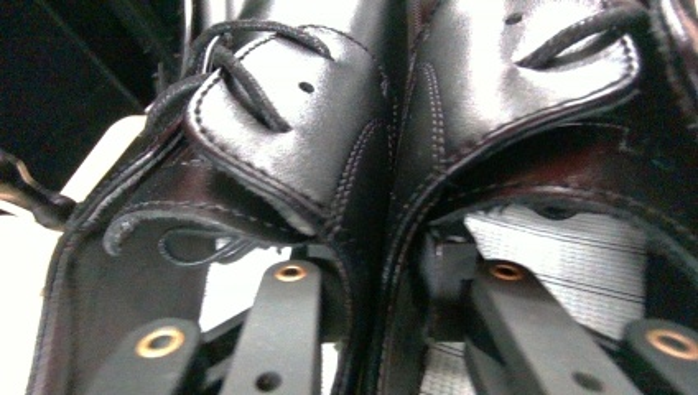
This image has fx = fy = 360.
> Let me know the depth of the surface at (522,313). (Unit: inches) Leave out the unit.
2.4
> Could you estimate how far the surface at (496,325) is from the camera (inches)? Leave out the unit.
2.4
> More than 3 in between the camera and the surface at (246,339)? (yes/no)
no
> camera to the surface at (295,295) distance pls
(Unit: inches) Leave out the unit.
2.6
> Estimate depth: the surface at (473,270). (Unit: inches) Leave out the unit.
2.9
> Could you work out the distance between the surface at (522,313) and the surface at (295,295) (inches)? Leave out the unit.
1.6
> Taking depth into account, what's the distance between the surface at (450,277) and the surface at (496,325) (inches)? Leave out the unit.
0.6
